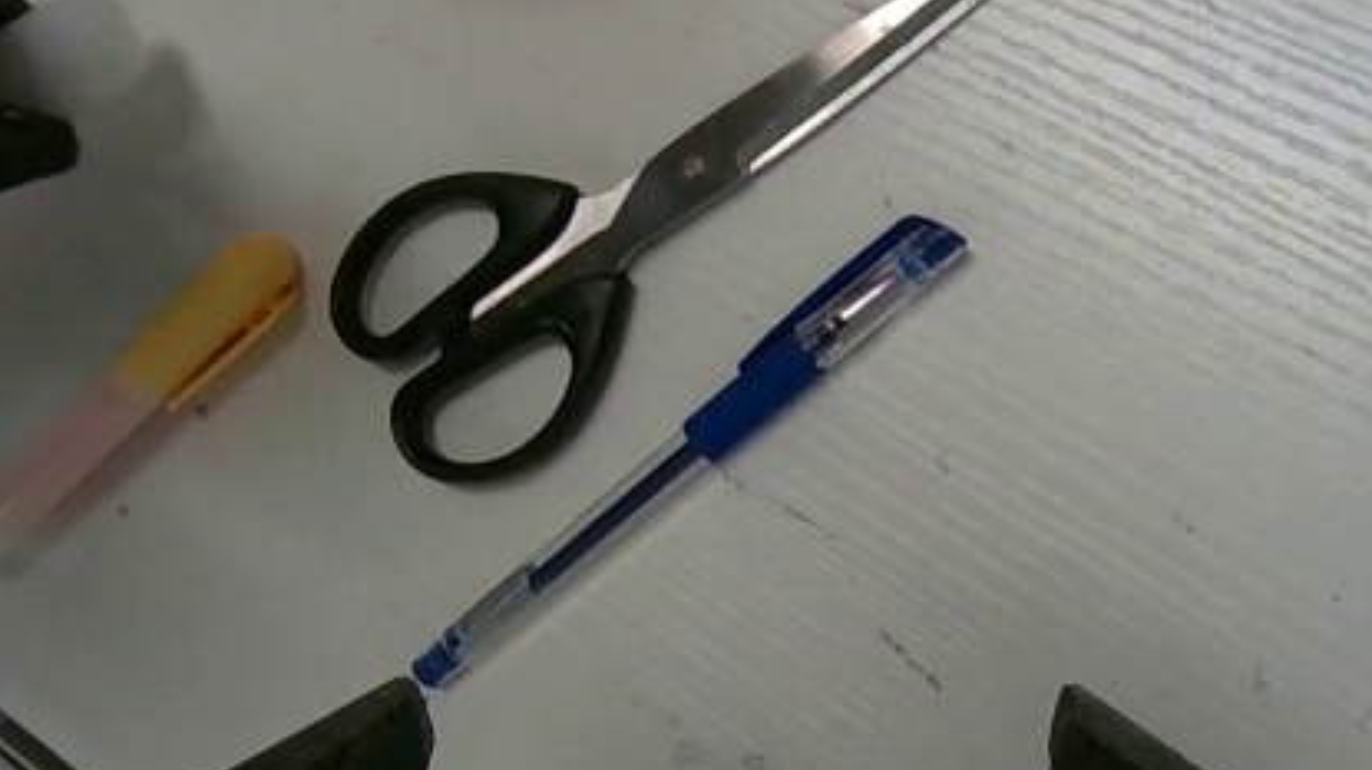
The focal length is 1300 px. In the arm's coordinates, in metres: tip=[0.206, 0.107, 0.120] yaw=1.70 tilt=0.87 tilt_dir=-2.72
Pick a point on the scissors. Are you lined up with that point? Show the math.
Scissors: at (550, 282)
Spot straight below the gripper: (935, 618)
Gap right in the picture ≈ -0.080 m
Gap up in the picture ≈ 0.067 m
Picture right, in the arm's axes = (cos(yaw), sin(yaw)) = (cos(1.70), sin(1.70)) = (-0.129, 0.992)
Picture up, in the arm's axes = (-sin(yaw), cos(yaw)) = (-0.992, -0.129)
Move = gap right × picture right + gap up × picture up = -0.080 × (-0.129, 0.992) + 0.067 × (-0.992, -0.129) = (-0.056, -0.088) m
New position = tip + move = (0.206, 0.107) + (-0.056, -0.088) = (0.150, 0.019) m
Distance to move = √((-0.056)² + (-0.088)²) = 0.104 m
Lined up (within 0.02 m)? 0.104 ≥ 0.02, so no
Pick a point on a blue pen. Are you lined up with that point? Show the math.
Blue pen: at (831, 325)
Spot straight below the gripper: (935, 618)
Gap right in the picture ≈ -0.020 m
Gap up in the picture ≈ 0.056 m
Picture right, in the arm's axes = (cos(yaw), sin(yaw)) = (cos(1.70), sin(1.70)) = (-0.129, 0.992)
Picture up, in the arm's axes = (-sin(yaw), cos(yaw)) = (-0.992, -0.129)
Move = gap right × picture right + gap up × picture up = -0.020 × (-0.129, 0.992) + 0.056 × (-0.992, -0.129) = (-0.053, -0.027) m
New position = tip + move = (0.206, 0.107) + (-0.053, -0.027) = (0.153, 0.080) m
Distance to move = √((-0.053)² + (-0.027)²) = 0.059 m
Lined up (within 0.02 m)? 0.059 ≥ 0.02, so no
